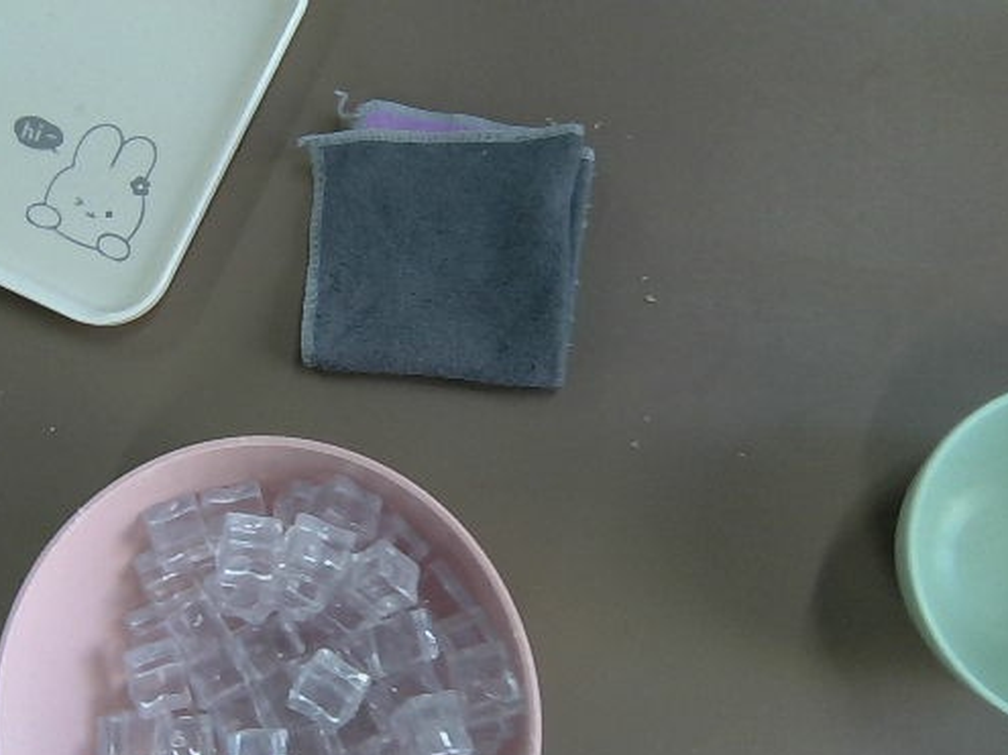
In image terms, the vertical direction the ice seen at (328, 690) must move to reach the pale green bowl seen at (976, 513) is up.
Which way the ice moves to reach the pale green bowl seen at (976, 513), left or right in the image: right.
